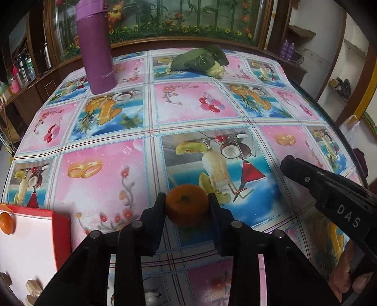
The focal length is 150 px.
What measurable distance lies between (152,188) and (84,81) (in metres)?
0.378

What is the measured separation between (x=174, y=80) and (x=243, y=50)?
1130 mm

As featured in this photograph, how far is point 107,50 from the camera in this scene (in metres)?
0.188

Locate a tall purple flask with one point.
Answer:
(96, 47)

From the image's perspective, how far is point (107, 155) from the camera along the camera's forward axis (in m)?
0.158

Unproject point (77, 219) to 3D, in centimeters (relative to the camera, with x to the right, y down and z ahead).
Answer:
(-11.5, 6.3, 11.0)

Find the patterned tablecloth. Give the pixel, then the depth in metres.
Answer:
(189, 106), 0.221 metres

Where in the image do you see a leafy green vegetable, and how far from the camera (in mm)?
(200, 61), 277 mm

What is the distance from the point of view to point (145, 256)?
10.2 cm

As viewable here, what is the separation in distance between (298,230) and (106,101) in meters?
0.354

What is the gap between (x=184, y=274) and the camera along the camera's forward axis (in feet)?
0.310

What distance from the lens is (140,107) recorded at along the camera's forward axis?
0.705 feet

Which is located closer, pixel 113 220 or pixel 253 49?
pixel 113 220

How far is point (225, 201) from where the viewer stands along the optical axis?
0.136 metres

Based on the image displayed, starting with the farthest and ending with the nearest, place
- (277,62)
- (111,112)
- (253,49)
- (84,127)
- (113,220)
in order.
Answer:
(253,49) → (277,62) → (111,112) → (84,127) → (113,220)

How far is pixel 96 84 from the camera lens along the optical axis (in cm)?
22.6

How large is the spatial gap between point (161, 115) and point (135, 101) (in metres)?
0.065

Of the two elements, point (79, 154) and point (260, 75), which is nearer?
point (79, 154)

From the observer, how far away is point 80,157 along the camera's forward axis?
153 millimetres

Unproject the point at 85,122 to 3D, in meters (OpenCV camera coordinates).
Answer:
(-0.168, -0.062, 0.192)
